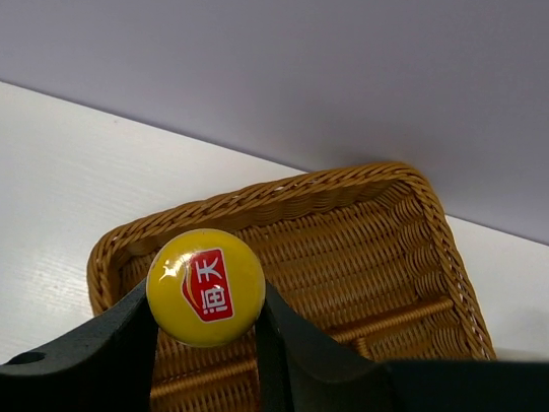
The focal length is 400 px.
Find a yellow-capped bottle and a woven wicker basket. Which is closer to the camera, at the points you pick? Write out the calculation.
Yellow-capped bottle: at (205, 289), depth ~ 10.6 cm
Woven wicker basket: at (353, 244), depth ~ 37.4 cm
Compare the depths: 10.6 < 37.4
Closer to the camera: yellow-capped bottle
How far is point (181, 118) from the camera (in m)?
0.357
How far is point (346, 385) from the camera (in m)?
0.044
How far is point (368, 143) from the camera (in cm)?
32.4
